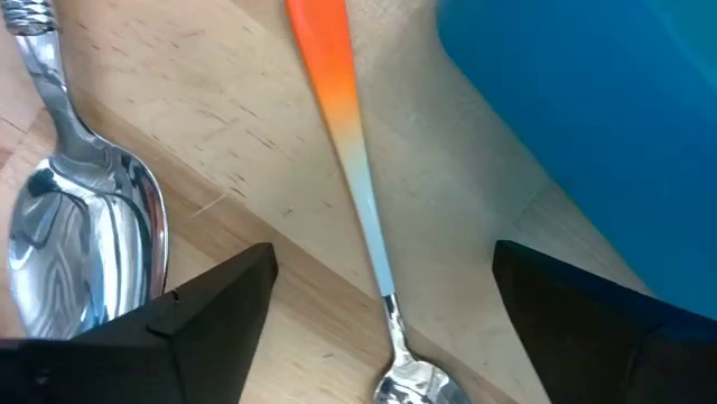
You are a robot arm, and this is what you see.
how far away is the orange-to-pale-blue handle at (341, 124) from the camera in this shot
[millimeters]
99mm
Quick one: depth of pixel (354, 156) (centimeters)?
10.1cm
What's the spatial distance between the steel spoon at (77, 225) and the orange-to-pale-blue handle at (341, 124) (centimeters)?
6.9cm
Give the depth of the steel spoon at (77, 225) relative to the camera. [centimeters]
8.6cm
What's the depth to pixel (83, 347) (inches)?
1.6in
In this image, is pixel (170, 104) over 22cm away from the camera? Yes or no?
no
